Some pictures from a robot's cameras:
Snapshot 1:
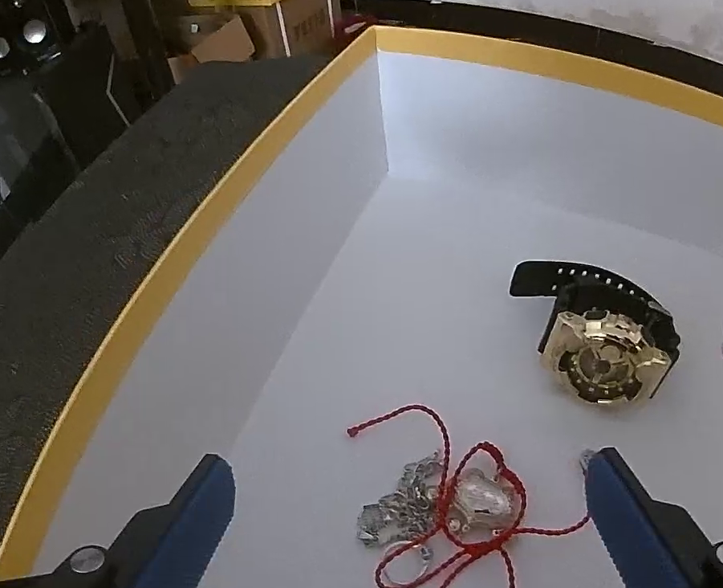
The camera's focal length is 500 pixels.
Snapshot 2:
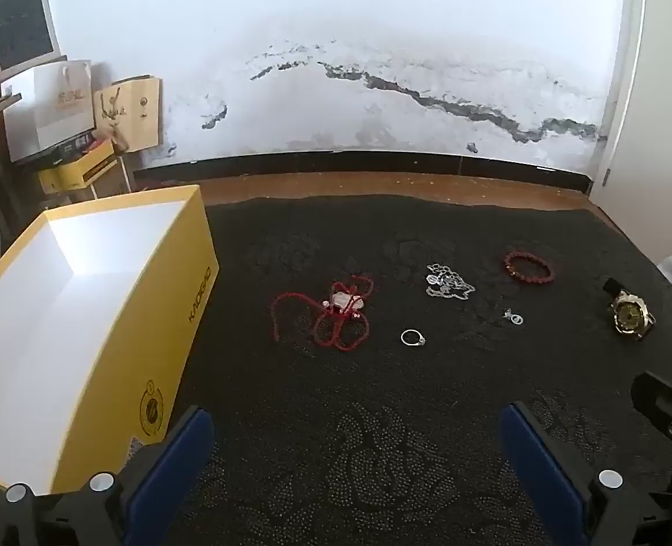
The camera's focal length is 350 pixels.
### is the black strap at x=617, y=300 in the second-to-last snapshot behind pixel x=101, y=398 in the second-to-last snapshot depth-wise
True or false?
true

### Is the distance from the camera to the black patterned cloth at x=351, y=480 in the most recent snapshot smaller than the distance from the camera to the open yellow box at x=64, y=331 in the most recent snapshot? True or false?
true

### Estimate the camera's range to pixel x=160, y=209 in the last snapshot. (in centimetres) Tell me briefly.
Approximately 34 centimetres.

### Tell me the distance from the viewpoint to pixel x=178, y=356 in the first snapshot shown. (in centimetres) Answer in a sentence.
It's roughly 17 centimetres from the lens.

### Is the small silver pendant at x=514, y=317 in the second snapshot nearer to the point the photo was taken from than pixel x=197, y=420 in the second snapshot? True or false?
false

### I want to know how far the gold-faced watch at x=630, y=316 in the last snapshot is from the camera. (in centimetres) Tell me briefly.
Roughly 30 centimetres from the viewpoint.

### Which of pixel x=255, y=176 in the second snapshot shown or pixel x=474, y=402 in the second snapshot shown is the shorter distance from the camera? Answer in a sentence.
Pixel x=474, y=402 in the second snapshot shown is in front.

